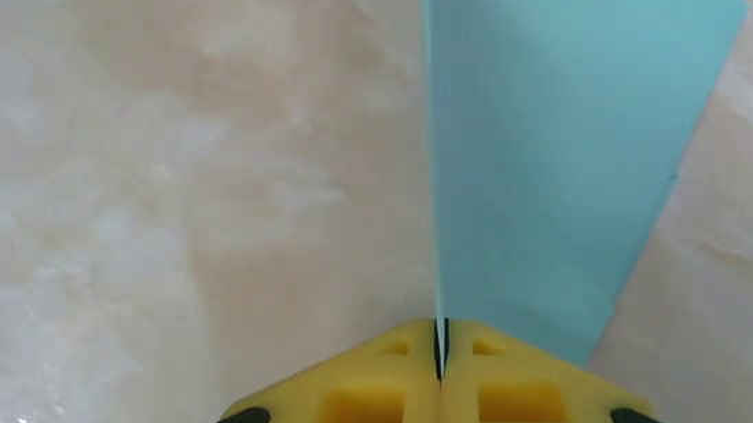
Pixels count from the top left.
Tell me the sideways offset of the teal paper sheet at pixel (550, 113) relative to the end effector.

2.7 cm to the right

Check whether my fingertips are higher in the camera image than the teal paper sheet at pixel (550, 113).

no

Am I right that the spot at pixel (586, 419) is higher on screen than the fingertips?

no

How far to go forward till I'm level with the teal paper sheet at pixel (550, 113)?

5.8 cm

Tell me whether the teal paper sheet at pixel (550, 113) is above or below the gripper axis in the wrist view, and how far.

2.0 cm up

